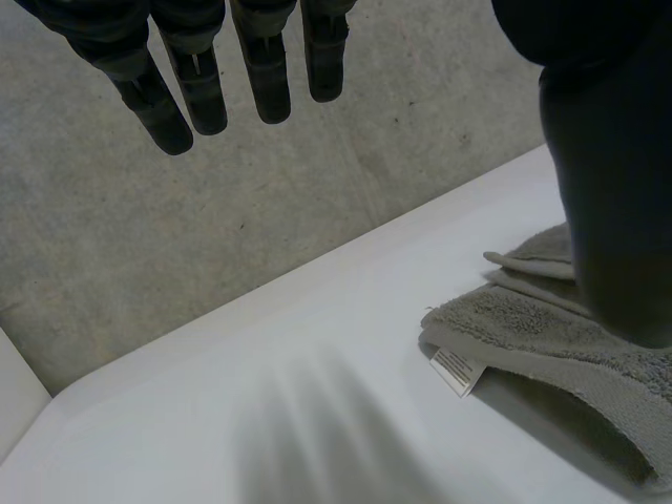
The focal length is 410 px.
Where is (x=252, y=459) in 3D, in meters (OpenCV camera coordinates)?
(-0.057, 0.137, 0.276)

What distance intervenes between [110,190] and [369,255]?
1.241 ft

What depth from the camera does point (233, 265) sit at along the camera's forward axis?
651mm

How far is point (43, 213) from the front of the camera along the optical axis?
1.844 ft

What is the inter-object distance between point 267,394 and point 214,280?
0.339 meters

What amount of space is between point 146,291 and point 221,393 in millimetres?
310

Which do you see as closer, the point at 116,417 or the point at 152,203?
the point at 116,417

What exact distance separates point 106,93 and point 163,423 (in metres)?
0.449

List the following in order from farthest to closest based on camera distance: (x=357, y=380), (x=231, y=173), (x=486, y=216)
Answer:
1. (x=231, y=173)
2. (x=486, y=216)
3. (x=357, y=380)

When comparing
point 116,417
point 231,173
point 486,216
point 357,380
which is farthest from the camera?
point 231,173

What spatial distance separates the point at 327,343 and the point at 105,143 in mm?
436

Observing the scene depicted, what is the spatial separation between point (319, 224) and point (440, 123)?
0.278 m

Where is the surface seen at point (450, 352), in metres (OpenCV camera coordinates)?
(0.077, 0.066, 0.278)

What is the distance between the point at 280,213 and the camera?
66.1 cm

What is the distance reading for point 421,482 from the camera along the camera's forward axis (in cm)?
20.6

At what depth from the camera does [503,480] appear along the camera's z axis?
19.0cm

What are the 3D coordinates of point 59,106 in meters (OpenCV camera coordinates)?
(-0.372, -0.200, 0.547)

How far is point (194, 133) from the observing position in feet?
1.979

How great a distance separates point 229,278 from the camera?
653 millimetres

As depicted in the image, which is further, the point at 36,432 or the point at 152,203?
the point at 152,203

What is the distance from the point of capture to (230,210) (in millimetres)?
637

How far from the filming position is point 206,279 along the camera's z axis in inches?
25.31

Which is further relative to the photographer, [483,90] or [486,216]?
[483,90]
